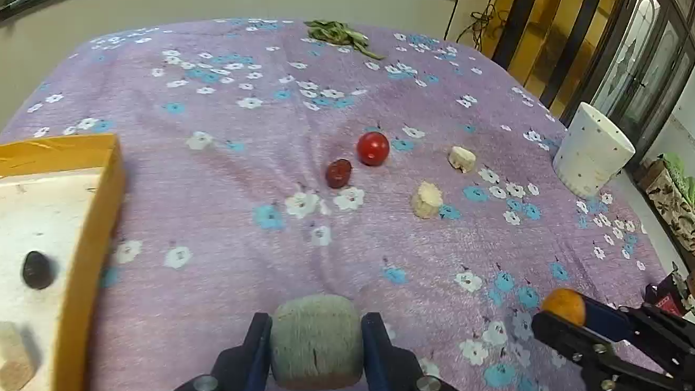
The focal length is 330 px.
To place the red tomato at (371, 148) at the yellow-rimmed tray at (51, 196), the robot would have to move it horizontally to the left in the image.
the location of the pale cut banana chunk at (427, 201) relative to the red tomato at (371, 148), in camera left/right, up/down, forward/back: 0.039m to the right, 0.047m down and 0.024m back
